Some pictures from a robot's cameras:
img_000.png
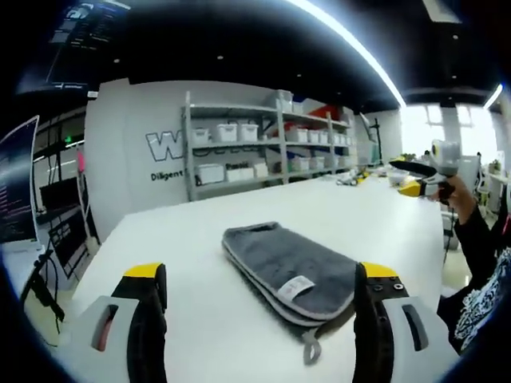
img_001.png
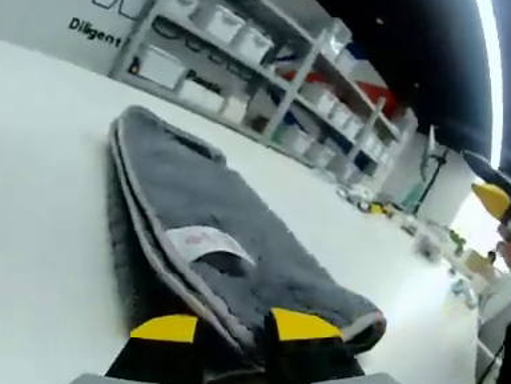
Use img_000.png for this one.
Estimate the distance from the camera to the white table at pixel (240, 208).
From the lens, the white table at pixel (240, 208) is about 81.3 cm away.

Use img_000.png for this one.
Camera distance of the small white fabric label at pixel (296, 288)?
The camera depth at the small white fabric label at pixel (296, 288) is 20.7 cm.

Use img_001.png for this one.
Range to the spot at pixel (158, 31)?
The estimated depth of the spot at pixel (158, 31) from the camera is 226.2 cm.

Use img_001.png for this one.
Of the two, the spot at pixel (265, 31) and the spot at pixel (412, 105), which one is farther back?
Comparing the spot at pixel (265, 31) with the spot at pixel (412, 105), the object at greater depth is the spot at pixel (412, 105).

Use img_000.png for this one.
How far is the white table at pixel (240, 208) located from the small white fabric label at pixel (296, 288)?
The distance from the white table at pixel (240, 208) to the small white fabric label at pixel (296, 288) is 62.4 cm.

